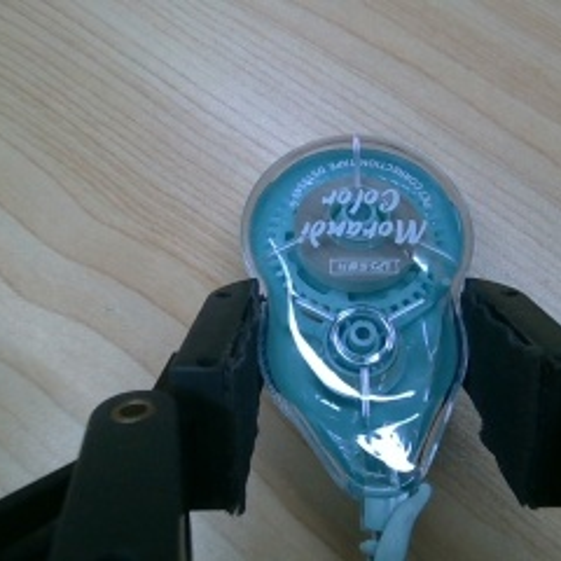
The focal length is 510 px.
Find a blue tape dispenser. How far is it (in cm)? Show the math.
Pixel: (356, 237)
Endpoints: (357, 136), (357, 496)
Size in pixels = 496 - 136 = 360 px
Physical size ≈ 6.9 cm
Distance from the camera = focal length * physical size / size in pixels = 510 * 6.9 / 360 = 9.8 cm
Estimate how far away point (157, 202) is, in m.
0.139
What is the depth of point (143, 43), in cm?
15.5
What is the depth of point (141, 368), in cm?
12.6
